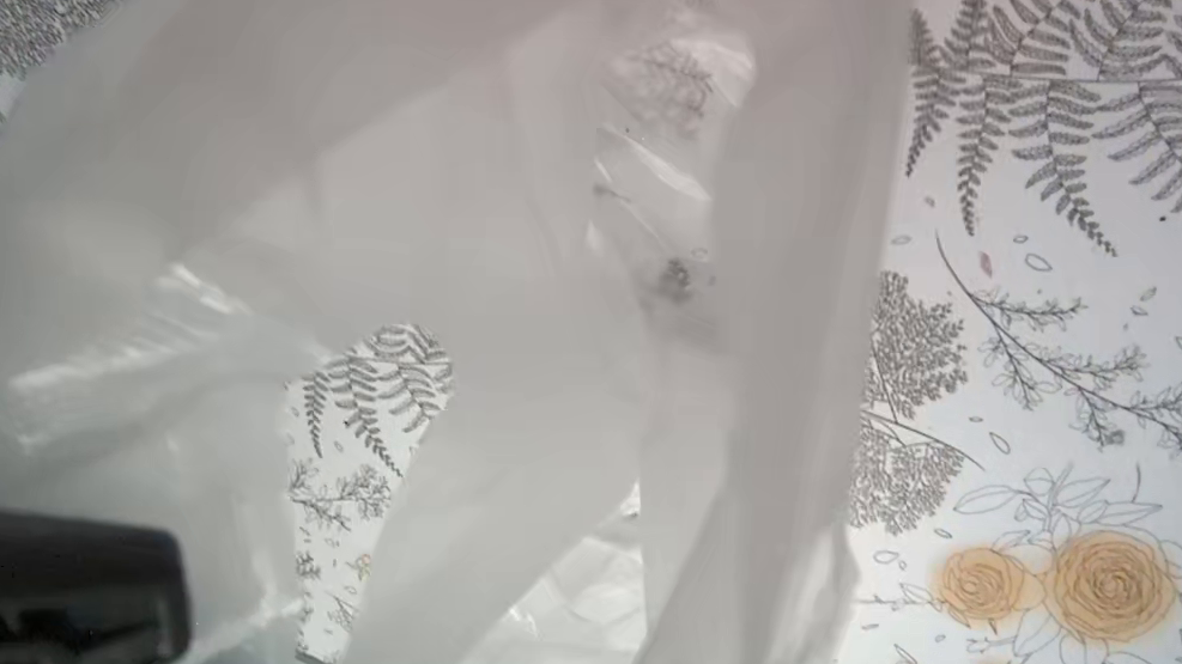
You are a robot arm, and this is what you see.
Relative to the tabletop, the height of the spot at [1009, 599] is 0 millimeters.
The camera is 299 millimeters above the tabletop.
